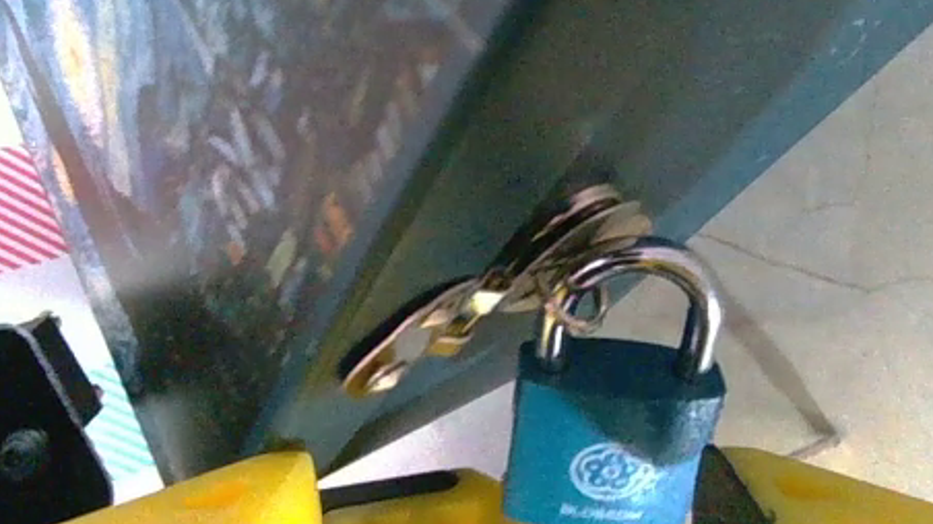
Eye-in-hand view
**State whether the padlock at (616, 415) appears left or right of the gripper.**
Right.

